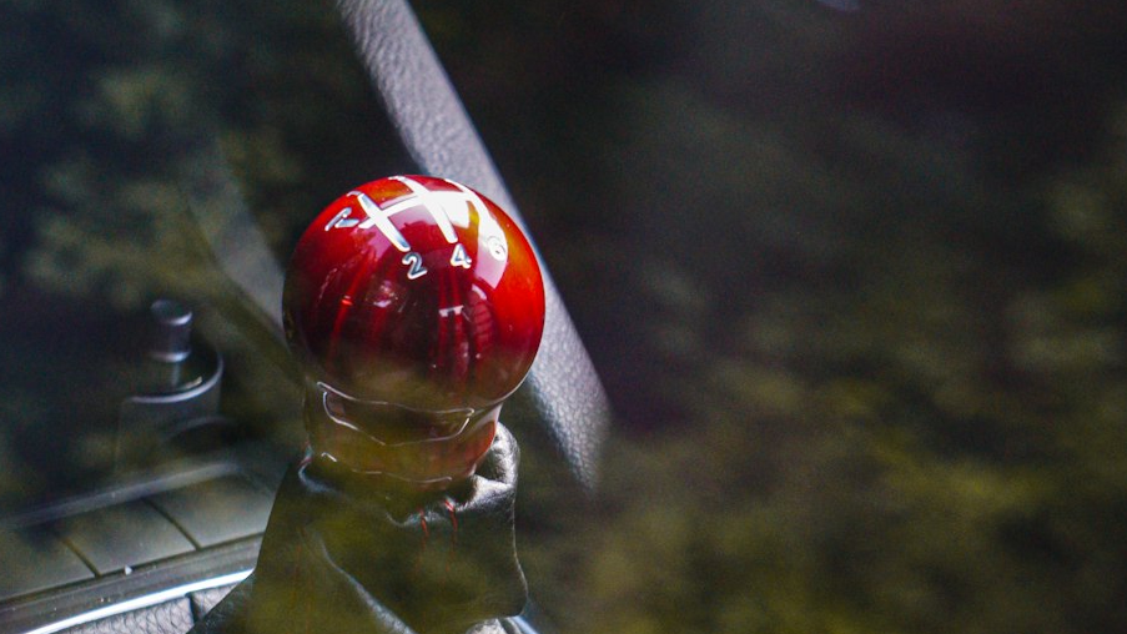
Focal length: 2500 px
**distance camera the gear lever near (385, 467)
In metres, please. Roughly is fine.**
Somewhere near 0.49 metres.

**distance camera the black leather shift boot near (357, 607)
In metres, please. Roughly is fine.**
Somewhere near 0.49 metres.

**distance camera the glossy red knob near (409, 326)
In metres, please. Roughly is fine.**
Somewhere near 0.46 metres.

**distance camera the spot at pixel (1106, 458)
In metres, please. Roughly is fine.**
Somewhere near 0.38 metres.

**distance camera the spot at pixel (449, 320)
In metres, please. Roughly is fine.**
Somewhere near 0.47 metres.

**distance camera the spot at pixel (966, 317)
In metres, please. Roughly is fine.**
Somewhere near 0.41 metres.

